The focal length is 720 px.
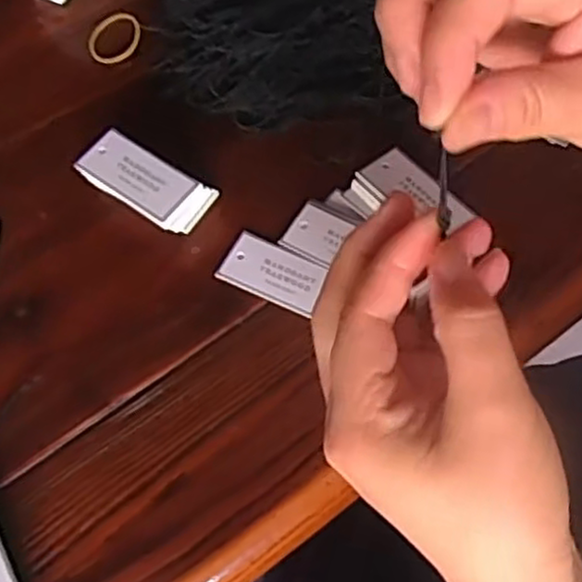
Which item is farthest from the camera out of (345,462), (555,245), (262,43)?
(262,43)

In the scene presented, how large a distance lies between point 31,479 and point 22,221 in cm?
13.1

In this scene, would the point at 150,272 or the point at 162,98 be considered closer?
the point at 150,272

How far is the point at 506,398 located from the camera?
197 mm

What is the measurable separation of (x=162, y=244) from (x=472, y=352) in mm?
200

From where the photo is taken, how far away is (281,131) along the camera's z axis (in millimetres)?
376

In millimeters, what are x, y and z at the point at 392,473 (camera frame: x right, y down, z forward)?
(30, 52, 206)

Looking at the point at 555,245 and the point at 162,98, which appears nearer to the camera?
the point at 555,245

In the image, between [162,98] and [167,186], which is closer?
[167,186]

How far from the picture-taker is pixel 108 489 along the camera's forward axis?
31.3cm

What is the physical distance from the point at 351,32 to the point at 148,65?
111 millimetres

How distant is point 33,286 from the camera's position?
364 millimetres

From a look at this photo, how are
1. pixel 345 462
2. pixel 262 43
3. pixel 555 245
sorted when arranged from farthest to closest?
pixel 262 43
pixel 555 245
pixel 345 462

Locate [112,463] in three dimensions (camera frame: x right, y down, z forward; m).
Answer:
(-0.073, 0.072, 0.317)

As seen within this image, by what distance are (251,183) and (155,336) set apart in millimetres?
88

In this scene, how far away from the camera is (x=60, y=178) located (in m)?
0.390

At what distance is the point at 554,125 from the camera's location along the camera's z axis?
207 millimetres

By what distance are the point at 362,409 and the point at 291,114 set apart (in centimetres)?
21.1

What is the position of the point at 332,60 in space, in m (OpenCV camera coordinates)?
(0.023, -0.120, 0.377)

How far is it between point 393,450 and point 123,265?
198 mm

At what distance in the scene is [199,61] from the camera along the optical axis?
38.6 centimetres

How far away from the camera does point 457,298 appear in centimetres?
20.6

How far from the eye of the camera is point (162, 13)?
0.415 meters
